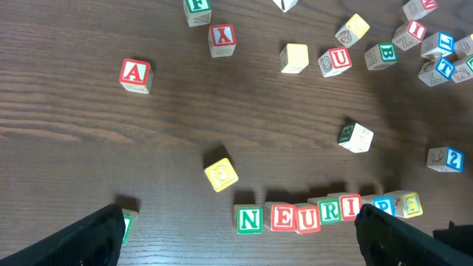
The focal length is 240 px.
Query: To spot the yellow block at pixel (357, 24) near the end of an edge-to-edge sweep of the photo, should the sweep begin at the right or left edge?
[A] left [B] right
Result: A
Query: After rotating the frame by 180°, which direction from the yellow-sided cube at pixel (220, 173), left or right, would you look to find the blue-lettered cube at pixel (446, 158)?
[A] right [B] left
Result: B
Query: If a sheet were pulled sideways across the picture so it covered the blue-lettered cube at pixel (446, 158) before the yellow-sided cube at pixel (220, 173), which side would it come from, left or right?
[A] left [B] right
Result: B
